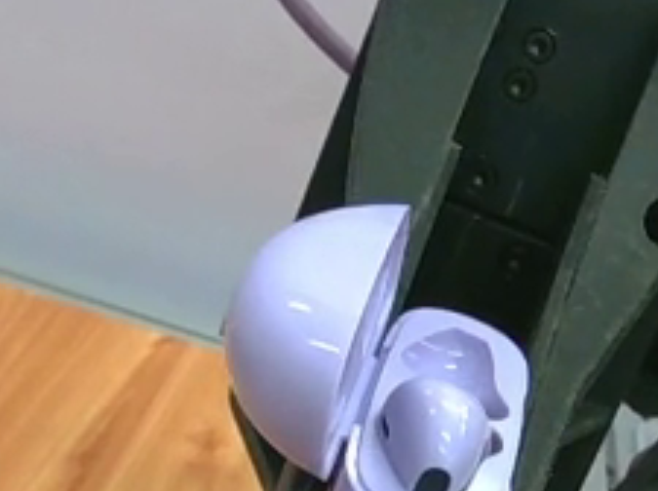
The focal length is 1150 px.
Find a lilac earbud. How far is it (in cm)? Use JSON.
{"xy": [434, 428], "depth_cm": 13.0}
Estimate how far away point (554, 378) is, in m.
0.171
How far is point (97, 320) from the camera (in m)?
0.726
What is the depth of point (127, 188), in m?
0.787
